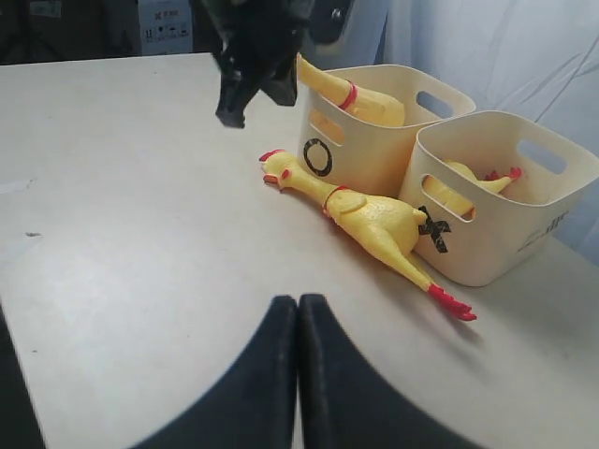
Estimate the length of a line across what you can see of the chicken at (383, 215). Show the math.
Actual size: about 7.2 cm
Edges: (362, 245), (395, 199)
Apparent size = sqrt((395 - 362)^2 + (245 - 199)^2) = 57 px
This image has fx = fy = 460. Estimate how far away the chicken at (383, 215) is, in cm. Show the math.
Distance from the camera = focal length * actual size / apparent size = 460 * 7.2 / 57 = 58.1 cm
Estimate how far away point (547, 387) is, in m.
0.479
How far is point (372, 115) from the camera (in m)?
0.628
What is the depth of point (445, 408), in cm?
44.1
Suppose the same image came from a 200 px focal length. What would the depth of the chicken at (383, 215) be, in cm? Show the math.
Distance from the camera = focal length * actual size / apparent size = 200 * 7.2 / 57 = 25.3 cm
